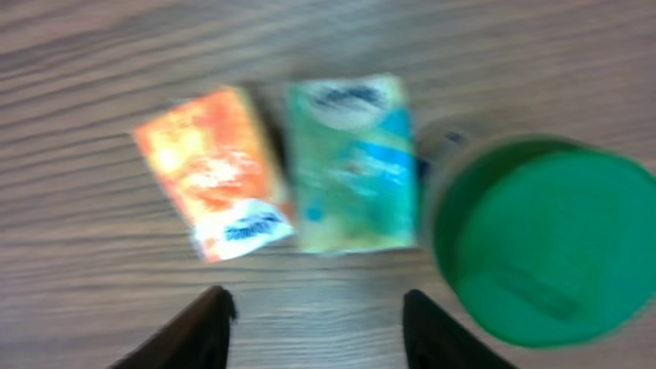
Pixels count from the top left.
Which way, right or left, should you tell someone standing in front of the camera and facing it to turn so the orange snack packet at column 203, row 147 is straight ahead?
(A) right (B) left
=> A
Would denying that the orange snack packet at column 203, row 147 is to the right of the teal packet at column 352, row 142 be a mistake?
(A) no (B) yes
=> A
